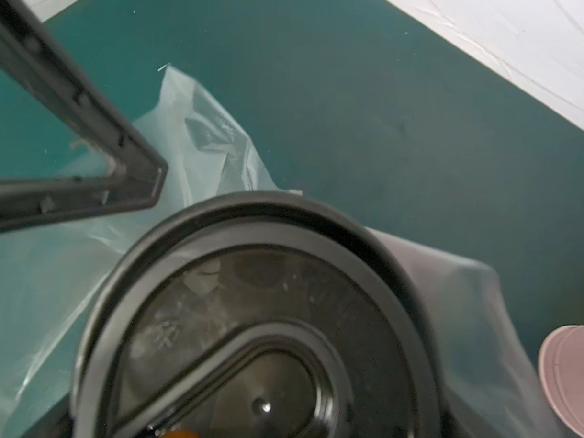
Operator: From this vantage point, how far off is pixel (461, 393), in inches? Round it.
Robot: Looks like 13 in.
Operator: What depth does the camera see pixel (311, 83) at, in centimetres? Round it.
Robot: I'd say 42 cm.
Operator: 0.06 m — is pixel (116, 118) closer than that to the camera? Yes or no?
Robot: No
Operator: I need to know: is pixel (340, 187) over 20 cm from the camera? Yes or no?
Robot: Yes
